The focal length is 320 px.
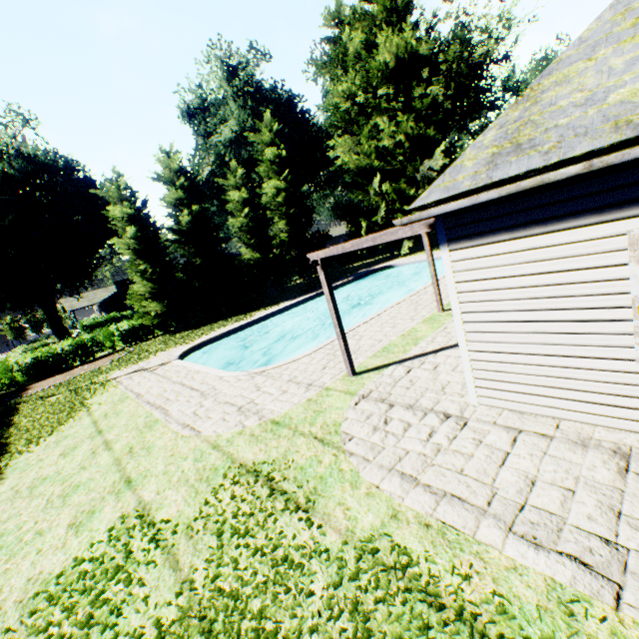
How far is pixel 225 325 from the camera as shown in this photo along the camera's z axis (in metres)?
21.3

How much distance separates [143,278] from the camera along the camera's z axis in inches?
926

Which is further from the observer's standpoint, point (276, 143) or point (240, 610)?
point (276, 143)

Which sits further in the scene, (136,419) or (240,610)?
(136,419)

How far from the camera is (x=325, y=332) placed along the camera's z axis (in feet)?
72.8

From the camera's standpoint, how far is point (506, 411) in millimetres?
5109

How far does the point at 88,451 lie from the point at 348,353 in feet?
23.4

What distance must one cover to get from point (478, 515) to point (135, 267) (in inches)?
1007

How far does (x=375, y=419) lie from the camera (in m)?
5.93

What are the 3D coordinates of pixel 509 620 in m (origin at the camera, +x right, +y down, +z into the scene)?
(1.57, 2.48, 2.63)

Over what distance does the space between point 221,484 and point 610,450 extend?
5505 millimetres

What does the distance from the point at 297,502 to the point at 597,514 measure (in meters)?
3.44

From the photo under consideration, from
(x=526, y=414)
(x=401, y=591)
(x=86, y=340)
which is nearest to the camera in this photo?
(x=401, y=591)

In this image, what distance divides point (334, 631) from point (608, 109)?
582 centimetres

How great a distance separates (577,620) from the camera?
99.0 inches

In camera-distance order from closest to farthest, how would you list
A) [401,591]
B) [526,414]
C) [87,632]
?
[401,591] < [87,632] < [526,414]

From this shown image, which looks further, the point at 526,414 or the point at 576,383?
the point at 526,414

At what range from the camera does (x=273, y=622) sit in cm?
311

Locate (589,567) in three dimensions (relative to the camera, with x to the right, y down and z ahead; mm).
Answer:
(2382, 2189, 2818)

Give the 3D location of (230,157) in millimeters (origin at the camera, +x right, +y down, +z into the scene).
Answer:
(-10549, -19154, 37719)

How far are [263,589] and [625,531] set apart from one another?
3612 mm

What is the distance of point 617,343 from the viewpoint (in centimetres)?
385

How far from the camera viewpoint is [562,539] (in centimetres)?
310
